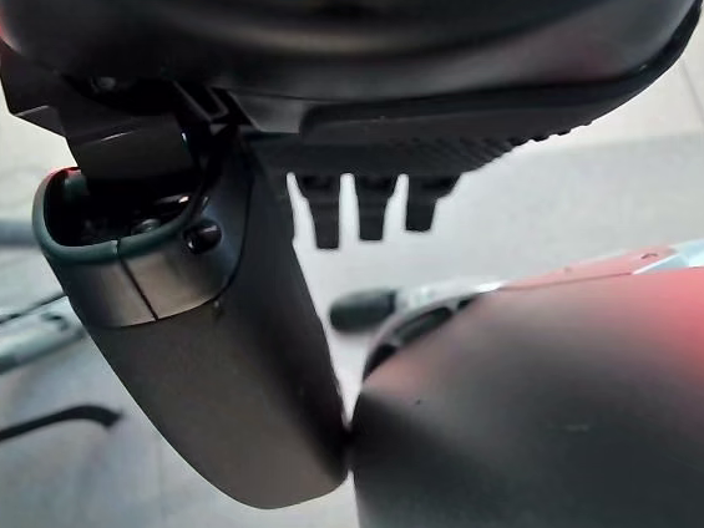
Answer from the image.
Of the spot at pixel column 262, row 166 and the spot at pixel column 59, row 527, the one with the larger depth is the spot at pixel column 59, row 527.
Seen from the camera, the spot at pixel column 87, row 435 lies further off than the spot at pixel column 163, row 354 by about 47.9 centimetres.
The z-distance from the camera to the spot at pixel column 353, row 330 is 55.9 centimetres.
The spot at pixel column 125, row 411 sits 54.6 centimetres from the camera.
The spot at pixel column 163, row 354 and the spot at pixel column 125, row 411 are 61.4 centimetres apart.
